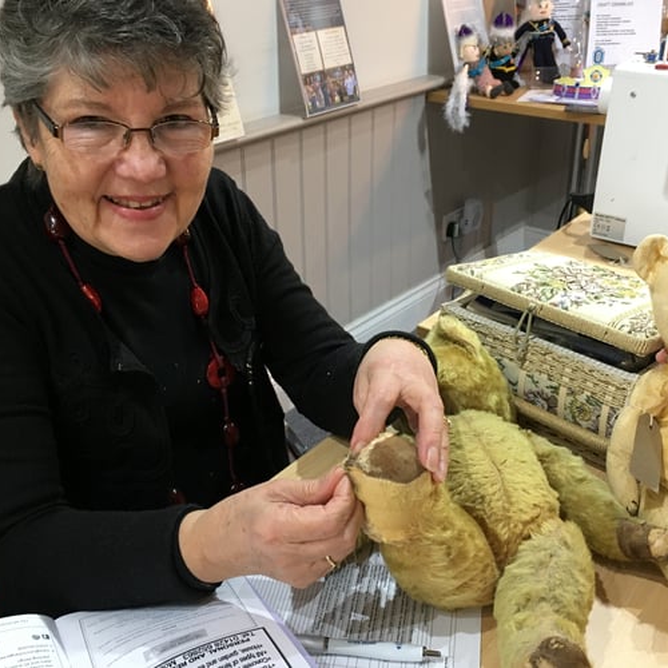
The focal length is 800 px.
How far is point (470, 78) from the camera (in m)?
2.479
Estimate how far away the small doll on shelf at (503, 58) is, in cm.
249.8
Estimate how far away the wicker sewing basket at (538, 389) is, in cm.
107.9
